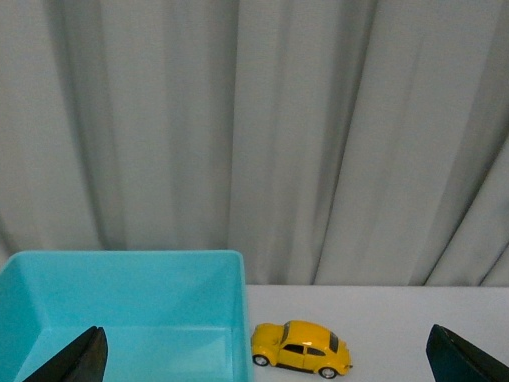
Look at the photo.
In image coordinates, the gripper lies on the following side of the yellow beetle toy located at <302, 347>: left.
From the teal bin located at <241, 299>, the spot where the yellow beetle toy located at <302, 347> is lies, in the camera's frame, 63 mm to the right, 53 mm down and 34 mm forward.
